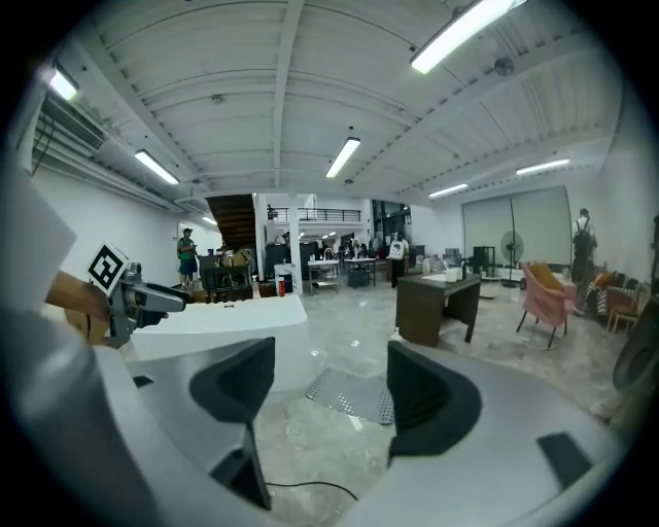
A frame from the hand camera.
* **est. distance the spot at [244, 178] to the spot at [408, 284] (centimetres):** 397.4
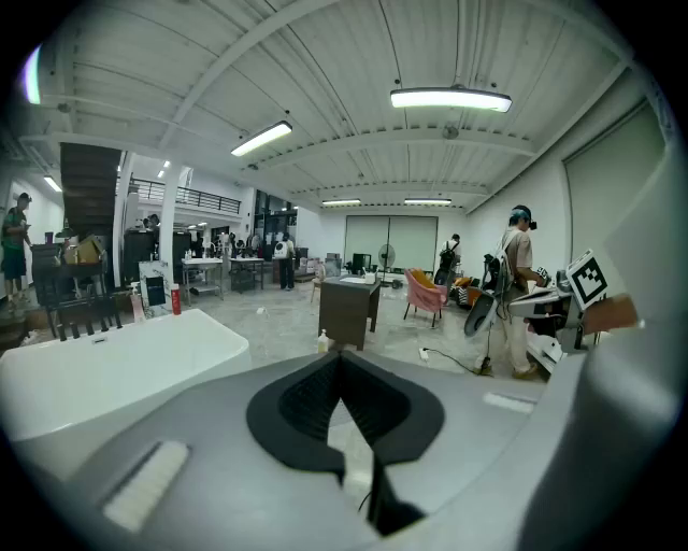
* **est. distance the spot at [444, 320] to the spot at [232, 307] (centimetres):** 384.8
